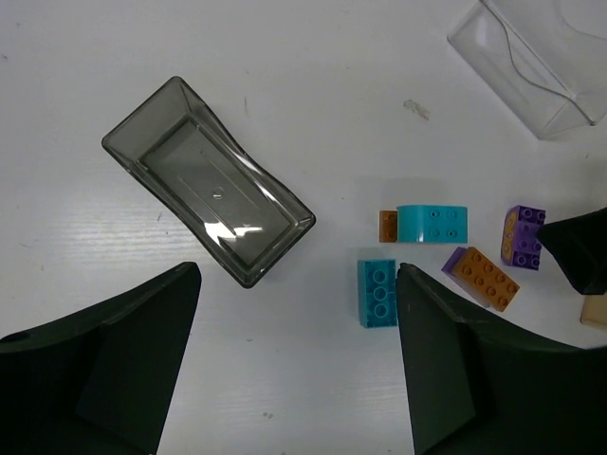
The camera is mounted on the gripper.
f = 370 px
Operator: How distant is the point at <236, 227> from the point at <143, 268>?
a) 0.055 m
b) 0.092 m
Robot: b
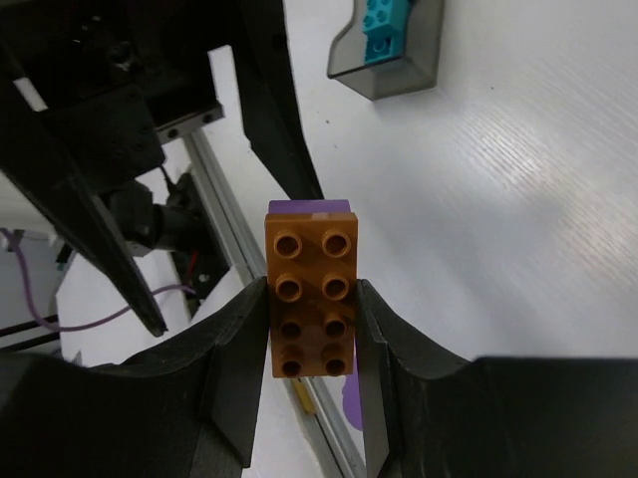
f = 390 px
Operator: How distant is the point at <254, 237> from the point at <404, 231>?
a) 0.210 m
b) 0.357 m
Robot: a
